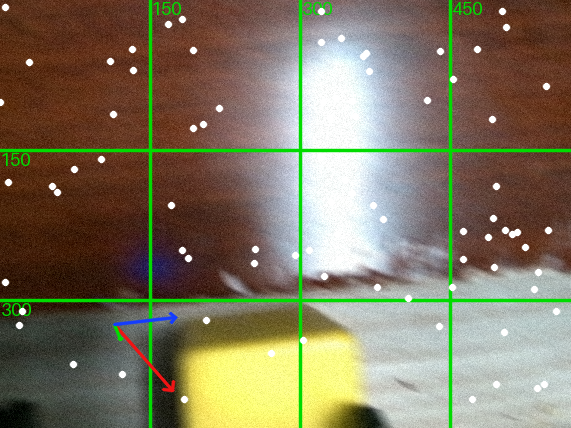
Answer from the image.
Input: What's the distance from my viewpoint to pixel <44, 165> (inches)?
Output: 3.8 in
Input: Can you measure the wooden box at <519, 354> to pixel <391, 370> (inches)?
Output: 2.0 in
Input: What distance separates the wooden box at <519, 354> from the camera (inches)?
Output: 8.3 in
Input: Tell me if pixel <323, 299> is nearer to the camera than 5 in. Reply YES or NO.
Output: NO
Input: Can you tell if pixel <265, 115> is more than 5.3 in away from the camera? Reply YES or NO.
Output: NO
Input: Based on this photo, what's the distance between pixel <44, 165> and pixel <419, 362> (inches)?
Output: 6.1 in
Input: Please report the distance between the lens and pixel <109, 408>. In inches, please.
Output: 7.1 in
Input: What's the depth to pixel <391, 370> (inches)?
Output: 7.9 in
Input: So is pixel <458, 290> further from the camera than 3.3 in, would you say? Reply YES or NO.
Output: YES
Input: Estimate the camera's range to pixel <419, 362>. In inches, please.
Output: 8.0 in
